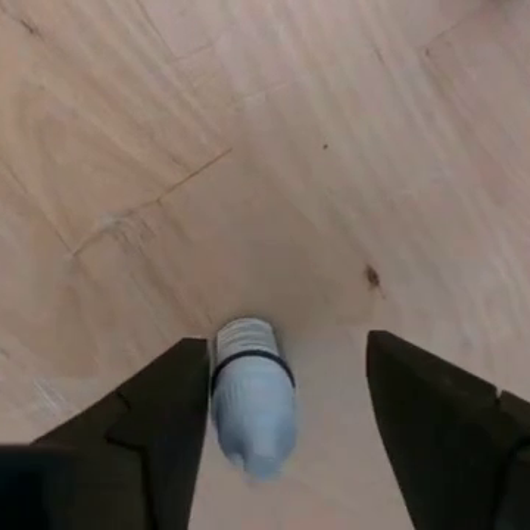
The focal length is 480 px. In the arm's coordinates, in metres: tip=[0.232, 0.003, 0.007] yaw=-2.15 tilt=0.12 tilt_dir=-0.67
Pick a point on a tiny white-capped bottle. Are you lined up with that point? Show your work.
Tiny white-capped bottle: pixel (252, 376)
Going straight down, the gripper lands at: (289, 347)
Error right in the picture ≈ -0.010 m
Error up in the picture ≈ 0.002 m
Picture right, in the arm's axes = (cos(yaw), sin(yaw)) = (cos(-2.15), sin(-2.15)) = (-0.547, -0.837)
Picture up, in the arm's axes = (-sin(yaw), cos(yaw)) = (0.837, -0.547)
Move = error right · picture right + error up · picture up = -0.010 · (-0.547, -0.837) + 0.002 · (0.837, -0.547) = (0.007, 0.007) m
Target = tip + move = (0.232, 0.003) + (0.007, 0.007) = (0.239, 0.010) m
Distance to move = √(0.007² + 0.007²) = 0.010 m
Lined up (within 0.02 m)? 0.010 < 0.02, so yes
